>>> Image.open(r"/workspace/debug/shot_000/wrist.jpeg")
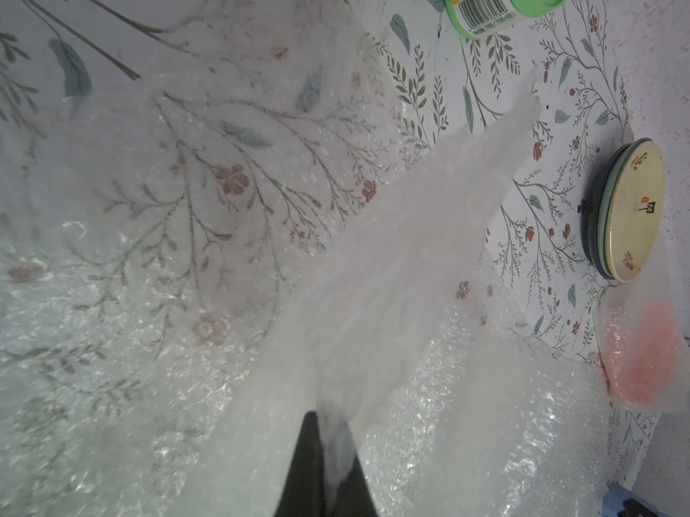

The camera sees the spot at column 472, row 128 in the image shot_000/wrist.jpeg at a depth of two hundred thirty-six millimetres.
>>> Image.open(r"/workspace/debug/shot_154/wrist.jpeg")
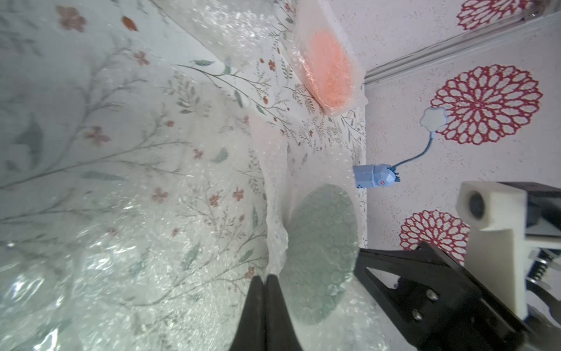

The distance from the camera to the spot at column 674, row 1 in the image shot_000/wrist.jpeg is three hundred twenty-five millimetres.
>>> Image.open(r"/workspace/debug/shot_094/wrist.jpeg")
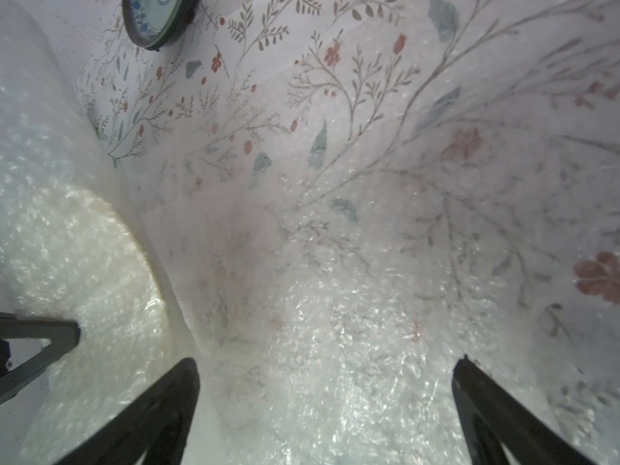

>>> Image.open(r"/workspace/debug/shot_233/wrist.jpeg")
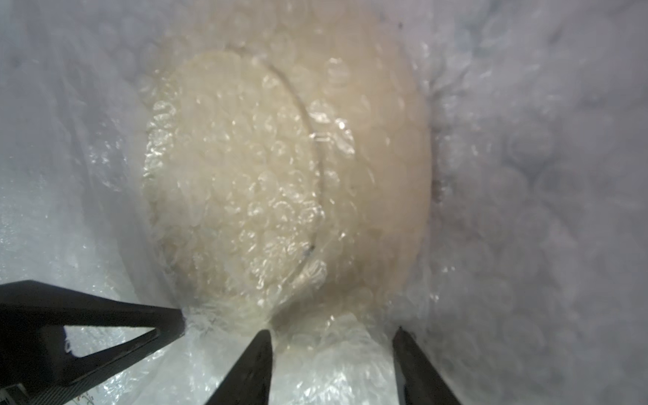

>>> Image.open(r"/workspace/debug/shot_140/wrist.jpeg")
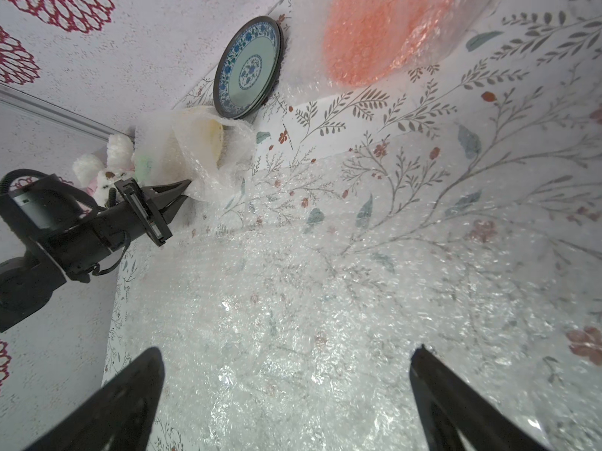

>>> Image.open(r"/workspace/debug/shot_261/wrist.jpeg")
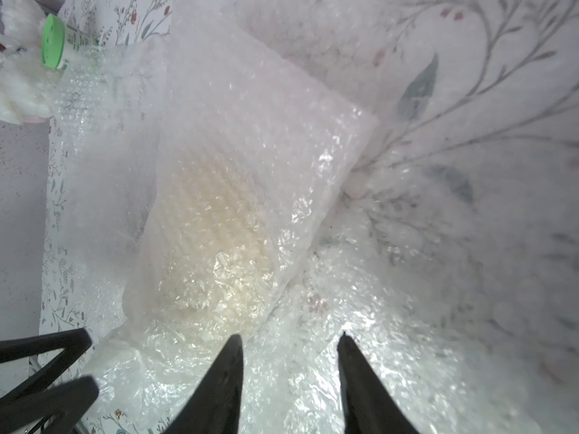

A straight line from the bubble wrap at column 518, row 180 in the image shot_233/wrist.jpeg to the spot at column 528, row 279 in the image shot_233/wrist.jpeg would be twenty-nine millimetres long.
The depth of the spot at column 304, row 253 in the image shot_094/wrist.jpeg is one hundred eighty-seven millimetres.
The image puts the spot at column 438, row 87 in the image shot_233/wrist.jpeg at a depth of eighty-one millimetres.
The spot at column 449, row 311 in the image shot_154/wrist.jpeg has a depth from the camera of one hundred forty-seven millimetres.
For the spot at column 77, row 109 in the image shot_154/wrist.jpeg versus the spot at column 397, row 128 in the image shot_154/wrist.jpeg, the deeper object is the spot at column 397, row 128 in the image shot_154/wrist.jpeg.
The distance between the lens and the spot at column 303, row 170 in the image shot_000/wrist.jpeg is one hundred seventy-two millimetres.
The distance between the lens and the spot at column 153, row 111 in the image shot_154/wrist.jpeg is one hundred seventy-one millimetres.
